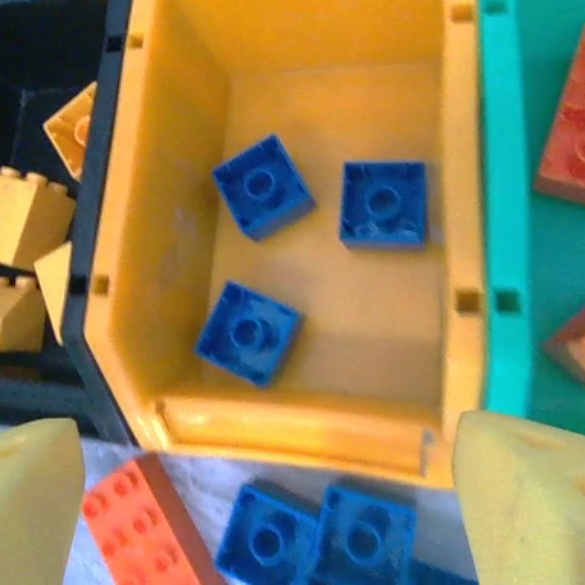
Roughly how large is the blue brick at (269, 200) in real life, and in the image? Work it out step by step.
True size ≈ 3.5 cm
Edge pixels: (242, 153), (284, 226)
Size in the image = √((284 - 242)² + (226 - 153)²) = 84 px
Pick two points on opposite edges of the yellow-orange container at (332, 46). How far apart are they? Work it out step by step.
True size ≈ 11.9 cm
Edge pixels: (104, 203), (478, 203)
Size in the image = 478 - 104 = 374 px
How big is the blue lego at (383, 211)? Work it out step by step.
True size ≈ 3.4 cm
Edge pixels: (383, 162), (383, 248)
Size in the image = 248 - 162 = 86 px
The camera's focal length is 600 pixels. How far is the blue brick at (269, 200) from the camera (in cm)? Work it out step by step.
Depth = focal length · true size / size in the image = 600 · 3.5 / 84 = 25.0 cm
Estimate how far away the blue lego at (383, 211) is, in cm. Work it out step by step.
Depth = focal length · true size / size in the image = 600 · 3.4 / 86 = 23.7 cm
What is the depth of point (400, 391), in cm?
23.1
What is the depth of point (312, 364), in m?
0.243
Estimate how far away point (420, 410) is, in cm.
20.6
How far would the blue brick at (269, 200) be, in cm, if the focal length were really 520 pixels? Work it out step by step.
Depth = focal length · true size / size in the image = 520 · 3.5 / 84 = 21.7 cm
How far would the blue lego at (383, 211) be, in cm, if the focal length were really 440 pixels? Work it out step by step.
Depth = focal length · true size / size in the image = 440 · 3.4 / 86 = 17.4 cm
